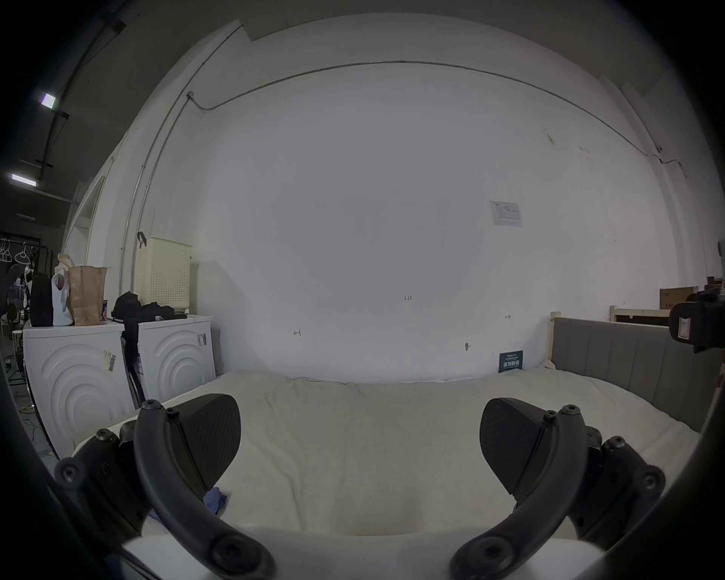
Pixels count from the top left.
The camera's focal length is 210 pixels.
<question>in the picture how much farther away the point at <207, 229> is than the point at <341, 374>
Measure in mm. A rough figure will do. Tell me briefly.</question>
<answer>179 millimeters more distance.</answer>
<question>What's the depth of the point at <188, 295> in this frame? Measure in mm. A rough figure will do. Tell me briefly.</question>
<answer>Roughly 1192 millimeters from the viewpoint.</answer>
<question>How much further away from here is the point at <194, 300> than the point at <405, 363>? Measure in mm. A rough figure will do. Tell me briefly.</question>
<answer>205 millimeters.</answer>
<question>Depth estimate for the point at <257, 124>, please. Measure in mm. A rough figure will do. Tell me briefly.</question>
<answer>About 1351 millimeters.</answer>
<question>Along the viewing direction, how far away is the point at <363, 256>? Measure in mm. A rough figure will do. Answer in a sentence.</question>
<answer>It's about 1190 millimeters away.</answer>
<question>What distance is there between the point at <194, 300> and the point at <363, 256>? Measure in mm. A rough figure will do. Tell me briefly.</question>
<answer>About 1346 millimeters.</answer>
